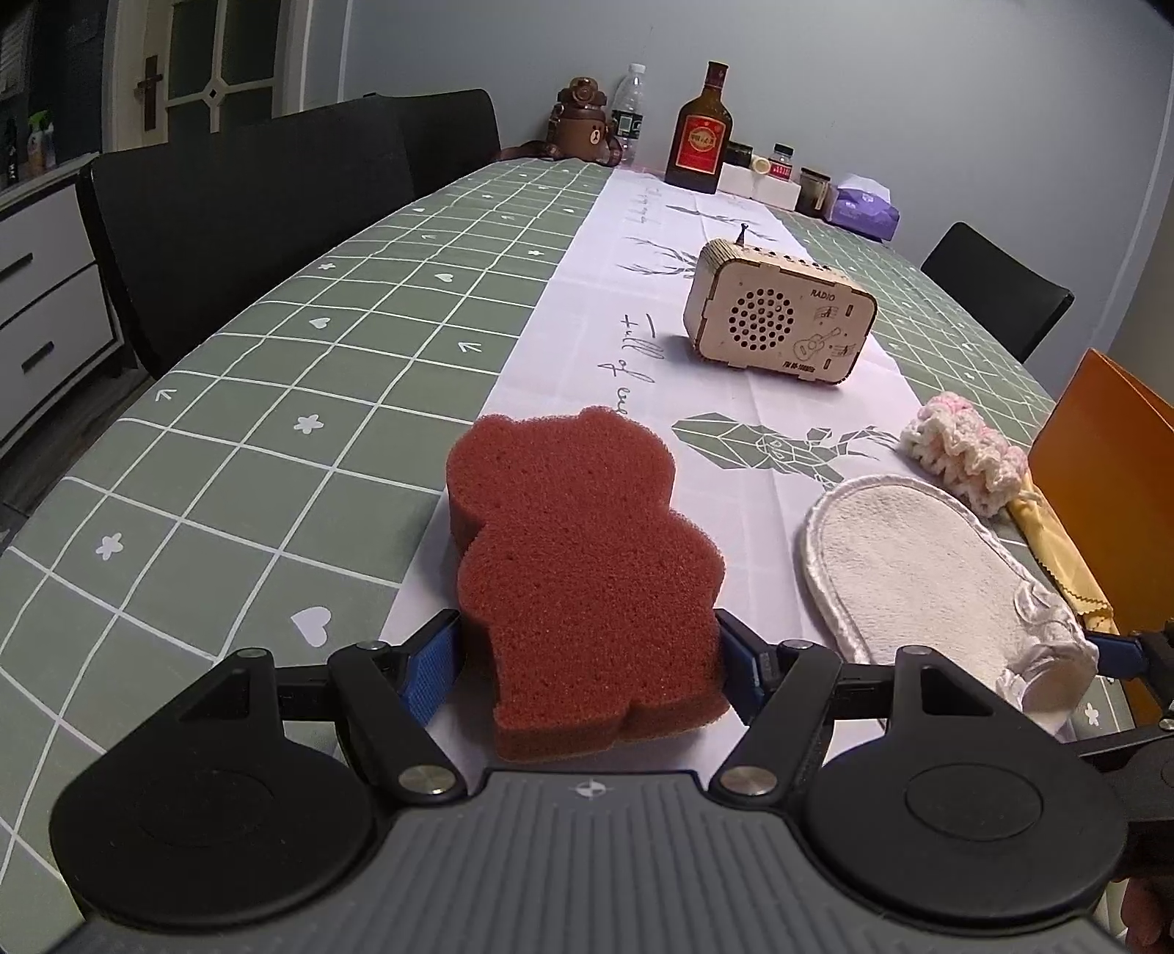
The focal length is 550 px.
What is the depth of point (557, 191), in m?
0.645
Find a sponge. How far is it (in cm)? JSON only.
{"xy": [580, 573], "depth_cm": 13.9}
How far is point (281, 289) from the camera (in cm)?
32.4
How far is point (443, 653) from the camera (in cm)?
11.9
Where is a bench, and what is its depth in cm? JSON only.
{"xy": [309, 353], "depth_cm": 26.5}
